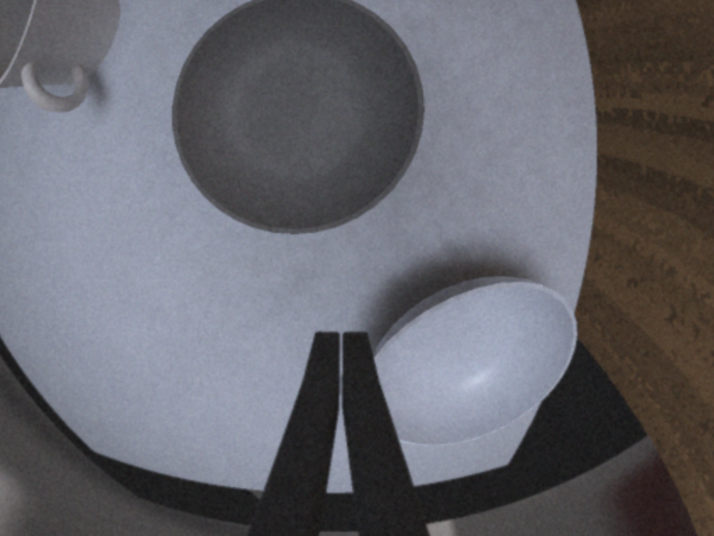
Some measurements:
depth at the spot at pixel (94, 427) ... 323 mm
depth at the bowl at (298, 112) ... 142 mm
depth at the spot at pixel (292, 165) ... 156 mm
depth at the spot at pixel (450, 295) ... 146 mm
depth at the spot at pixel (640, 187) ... 321 mm
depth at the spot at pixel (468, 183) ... 167 mm
